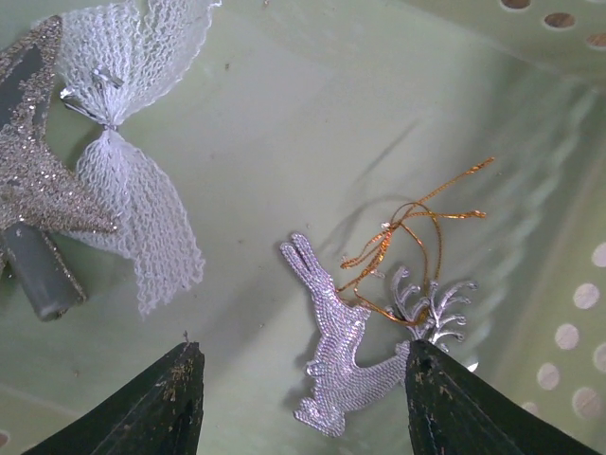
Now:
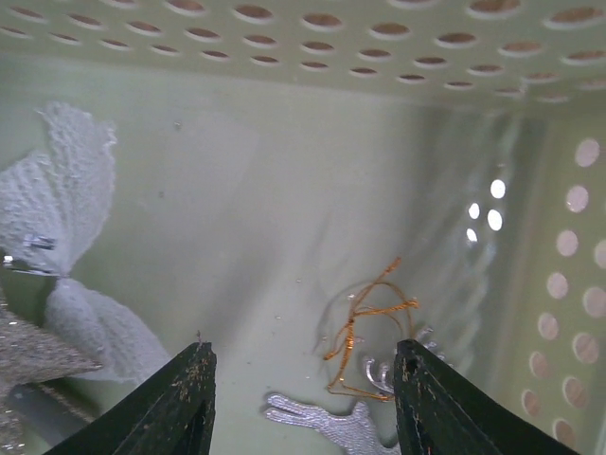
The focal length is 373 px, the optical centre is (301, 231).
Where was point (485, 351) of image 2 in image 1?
[505, 328]
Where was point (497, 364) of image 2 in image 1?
[515, 344]
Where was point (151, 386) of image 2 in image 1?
on the gripper
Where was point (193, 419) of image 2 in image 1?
on the gripper
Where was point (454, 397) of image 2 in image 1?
on the gripper
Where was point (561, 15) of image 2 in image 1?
out of view
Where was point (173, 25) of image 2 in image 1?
out of view
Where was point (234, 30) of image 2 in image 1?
out of view
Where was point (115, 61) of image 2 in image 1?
out of view
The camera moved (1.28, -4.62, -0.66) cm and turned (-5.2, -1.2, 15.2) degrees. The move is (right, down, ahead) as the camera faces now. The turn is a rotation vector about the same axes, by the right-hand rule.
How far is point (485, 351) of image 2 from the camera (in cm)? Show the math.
Same point in image 1: (505, 328)
Lens distortion: small
Without the rotation = (505, 328) rotated by (5.2, 1.2, -15.2) degrees = (526, 237)
Disparity in y = 237 − 351 = -114 px
Pixels from centre = 237 − 231 = 6 px
Depth = (focal length × move down − pixels from centre × move ahead) ÷ disparity = (373 × (-4.62) − 6 × (-0.66)) ÷ (-114) = (-1723.26 − (-3.96)) ÷ (-114) = -1719.3 ÷ (-114) = 15.1 cm
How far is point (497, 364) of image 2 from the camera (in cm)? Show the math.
Same point in image 1: (515, 344)
Lens distortion: small
Without the rotation = (515, 344) rotated by (5.2, 1.2, -15.2) degrees = (540, 249)
Disparity in y = 249 − 364 = -115 px
Pixels from centre = 249 − 231 = 18 px
Depth = (focal length × move down − pixels from centre × move ahead) ÷ disparity = (373 × (-4.62) − 18 × (-0.66)) ÷ (-115) = (-1723.26 − (-11.88)) ÷ (-115) = -1711.38 ÷ (-115) = 14.9 cm
